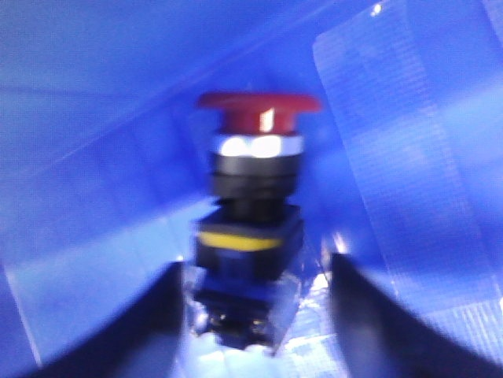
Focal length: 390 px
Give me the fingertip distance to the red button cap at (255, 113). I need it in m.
0.051 m.
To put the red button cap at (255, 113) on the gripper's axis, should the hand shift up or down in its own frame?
Up.
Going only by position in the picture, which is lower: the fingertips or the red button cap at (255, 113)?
The fingertips.
